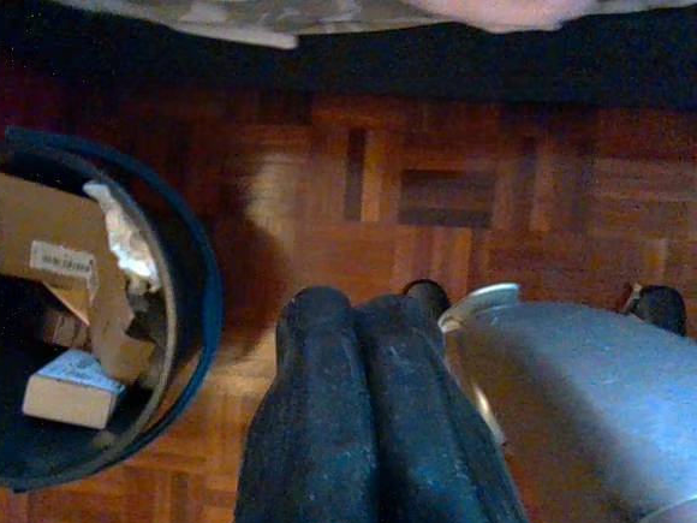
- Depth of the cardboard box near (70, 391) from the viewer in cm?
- The camera sees the cardboard box near (70, 391) at a depth of 48.4 cm.
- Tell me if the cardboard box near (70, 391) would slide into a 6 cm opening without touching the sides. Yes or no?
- no
